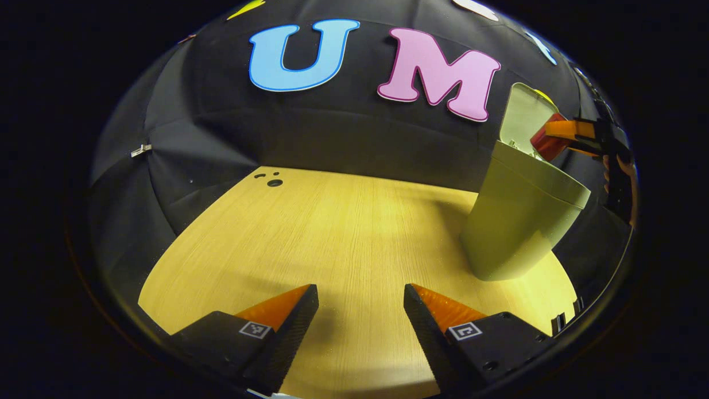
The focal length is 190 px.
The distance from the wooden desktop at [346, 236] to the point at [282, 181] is 36.3 centimeters.
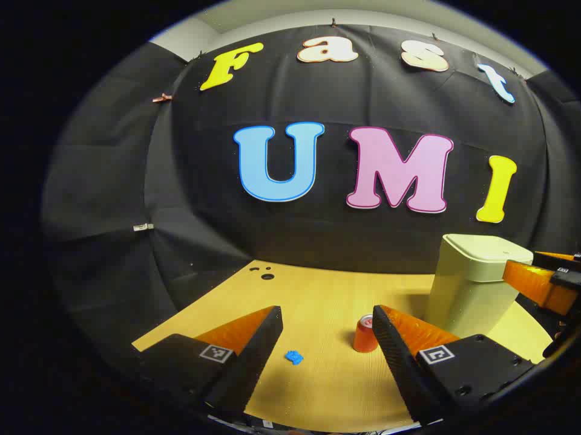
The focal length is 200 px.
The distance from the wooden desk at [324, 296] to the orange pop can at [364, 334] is 29.7 centimeters.
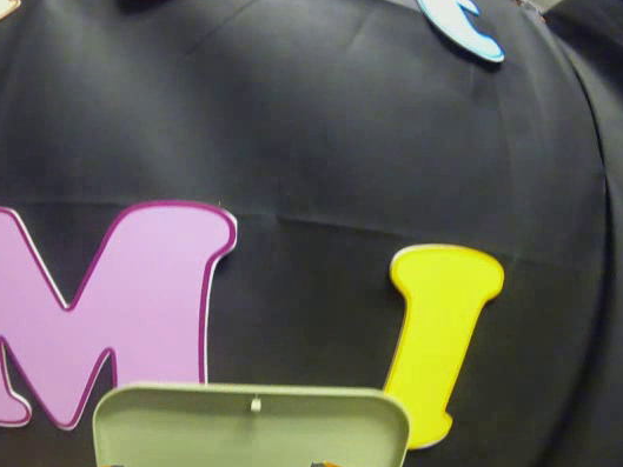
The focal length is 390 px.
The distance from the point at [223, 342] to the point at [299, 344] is 8.0 centimeters.
